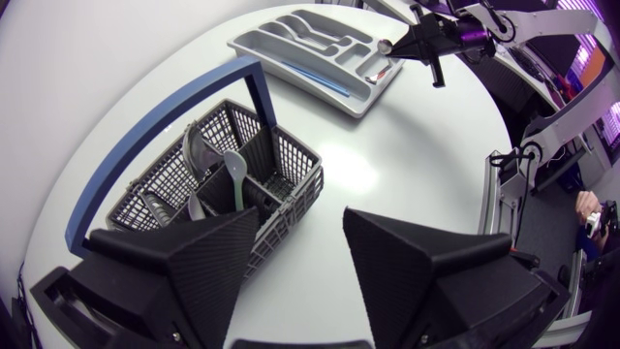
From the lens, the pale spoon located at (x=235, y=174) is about 0.21 m away.
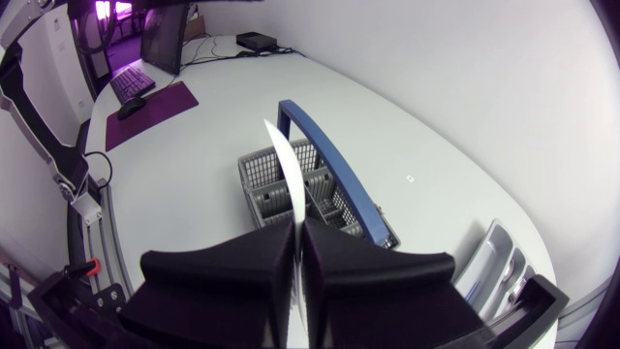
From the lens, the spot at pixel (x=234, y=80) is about 0.75 m away.
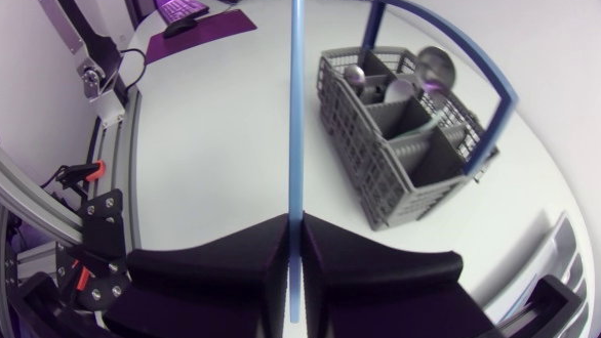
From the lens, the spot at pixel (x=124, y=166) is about 0.28 m away.
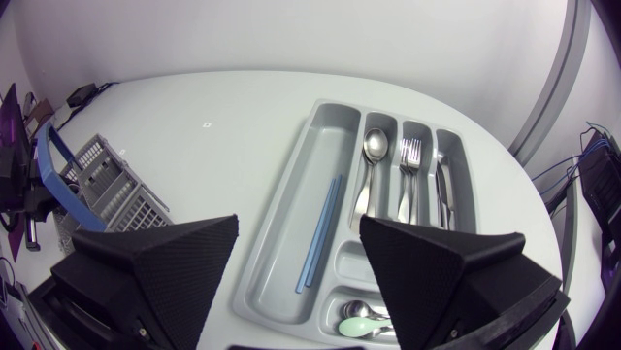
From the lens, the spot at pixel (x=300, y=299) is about 0.22 m away.
